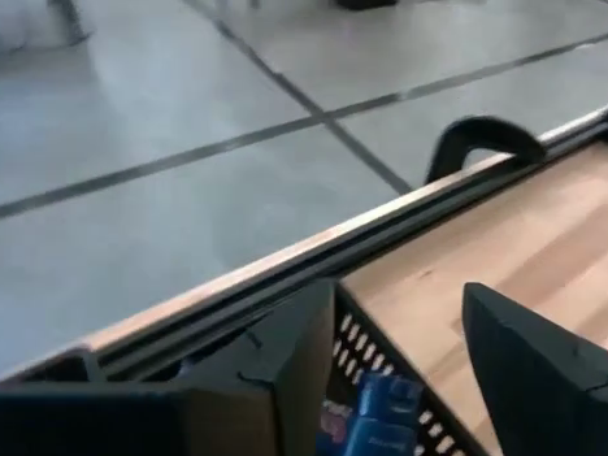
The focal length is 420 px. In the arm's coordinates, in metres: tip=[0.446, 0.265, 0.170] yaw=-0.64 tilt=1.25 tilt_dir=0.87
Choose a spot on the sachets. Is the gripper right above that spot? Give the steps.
Sachets: at (377, 418)
Where the gripper would land: (350, 454)
Error right in the image ≈ 0.010 m
Error up in the image ≈ 0.011 m
Image right, in the arm's axes = (cos(yaw), sin(yaw)) = (cos(-0.64), sin(-0.64)) = (0.802, -0.597)
Image up, in the arm's axes = (-sin(yaw), cos(yaw)) = (0.597, 0.802)
Move = error right × image right + error up × image up = 0.010 × (0.802, -0.597) + 0.011 × (0.597, 0.802) = (0.015, 0.003) m
Target = tip + move = (0.446, 0.265) + (0.015, 0.003) = (0.461, 0.268) m
Length of the move = √(0.015² + 0.003²) = 0.015 m
Lined up (within 0.02 m)? 0.015 < 0.02, so yes
